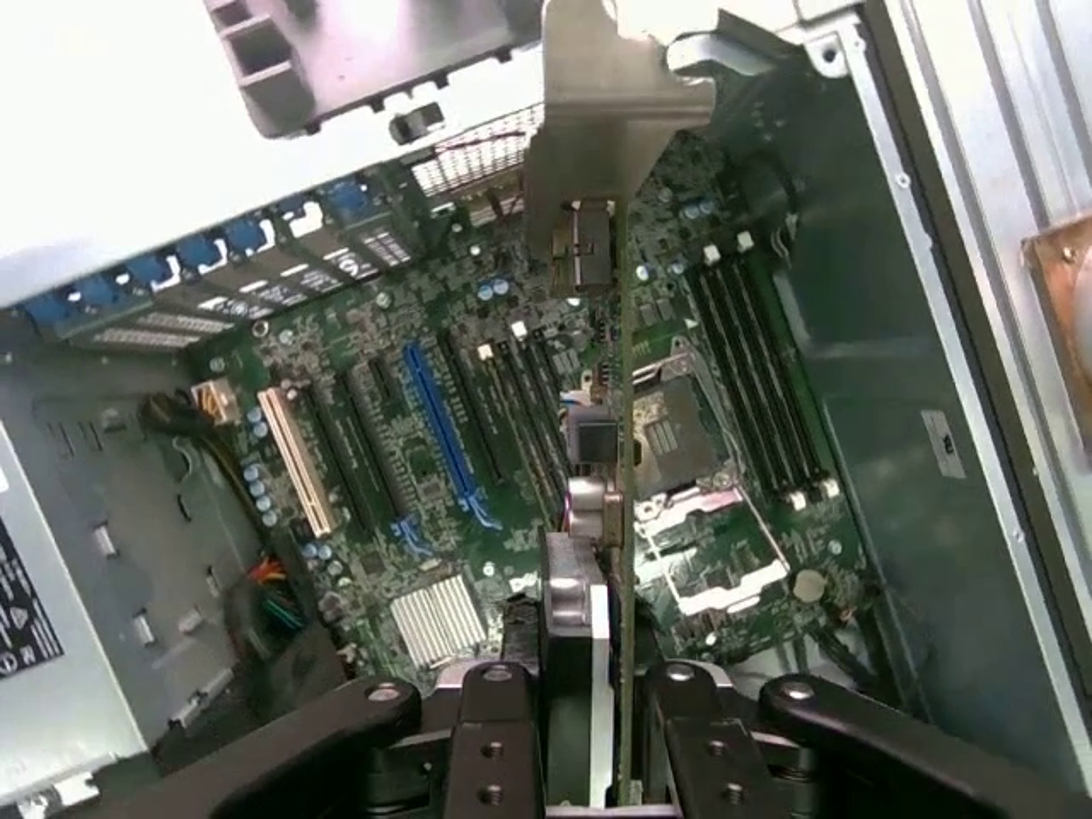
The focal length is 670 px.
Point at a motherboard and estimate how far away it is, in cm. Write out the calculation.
Location: (393, 408)
Edge pixels: (307, 567), (791, 339)
Size in pixels = √((791 - 307)² + (567 - 339)²) = 535 px
Physical size ≈ 30.6 cm
Depth = focal length × physical size / size in pixels = 670 × 30.6 / 535 = 38.3 cm
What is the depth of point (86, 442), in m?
0.272
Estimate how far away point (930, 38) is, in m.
0.403
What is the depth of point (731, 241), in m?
0.375
